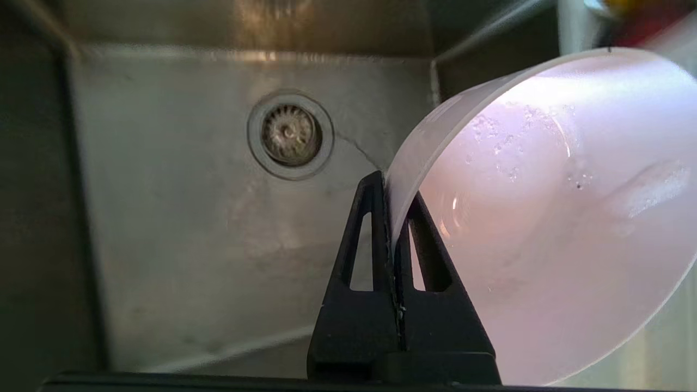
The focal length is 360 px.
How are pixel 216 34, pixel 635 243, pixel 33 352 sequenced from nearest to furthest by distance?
pixel 635 243, pixel 33 352, pixel 216 34

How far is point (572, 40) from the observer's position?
36.6cm

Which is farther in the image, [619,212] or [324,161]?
[324,161]

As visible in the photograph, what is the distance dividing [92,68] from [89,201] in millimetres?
143

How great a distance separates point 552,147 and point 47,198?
384 millimetres

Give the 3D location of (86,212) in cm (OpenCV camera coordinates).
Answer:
(-28.0, 1.1, 37.7)

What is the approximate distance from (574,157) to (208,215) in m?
0.379

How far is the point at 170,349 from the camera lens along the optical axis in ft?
1.354

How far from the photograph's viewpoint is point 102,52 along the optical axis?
0.381m

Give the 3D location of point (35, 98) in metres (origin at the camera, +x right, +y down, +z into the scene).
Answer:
(-0.272, -0.089, 0.307)

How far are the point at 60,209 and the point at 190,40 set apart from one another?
219 mm

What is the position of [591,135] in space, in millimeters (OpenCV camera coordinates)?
(114, -31, 166)

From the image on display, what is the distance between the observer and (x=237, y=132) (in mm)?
440

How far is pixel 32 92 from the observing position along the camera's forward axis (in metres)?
0.304

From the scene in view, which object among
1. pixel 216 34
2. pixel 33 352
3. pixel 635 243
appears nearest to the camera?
pixel 635 243

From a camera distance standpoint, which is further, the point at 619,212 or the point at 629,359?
the point at 629,359

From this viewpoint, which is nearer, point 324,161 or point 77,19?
point 77,19

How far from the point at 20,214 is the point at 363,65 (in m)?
0.409

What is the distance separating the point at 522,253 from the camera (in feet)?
0.637

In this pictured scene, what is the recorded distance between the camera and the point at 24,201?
0.879ft

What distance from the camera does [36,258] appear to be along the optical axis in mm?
276

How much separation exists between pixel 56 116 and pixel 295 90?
0.254 metres

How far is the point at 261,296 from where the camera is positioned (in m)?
0.448
